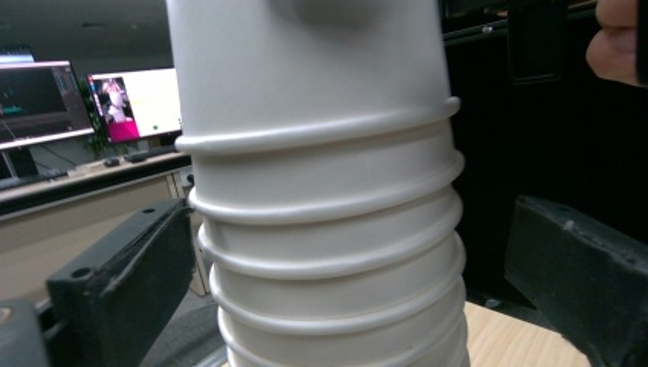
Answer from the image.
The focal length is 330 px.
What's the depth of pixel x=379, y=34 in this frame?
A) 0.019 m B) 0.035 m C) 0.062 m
C
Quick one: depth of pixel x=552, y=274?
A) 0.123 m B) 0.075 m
B
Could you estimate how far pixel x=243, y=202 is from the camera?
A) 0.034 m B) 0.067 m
B
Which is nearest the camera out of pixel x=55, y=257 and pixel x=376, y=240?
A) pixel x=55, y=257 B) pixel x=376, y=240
B
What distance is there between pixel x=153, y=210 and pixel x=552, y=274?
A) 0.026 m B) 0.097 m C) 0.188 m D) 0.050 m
B
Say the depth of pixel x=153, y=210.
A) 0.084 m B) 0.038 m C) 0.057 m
A
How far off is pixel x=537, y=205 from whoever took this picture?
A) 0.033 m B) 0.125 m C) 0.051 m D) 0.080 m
D
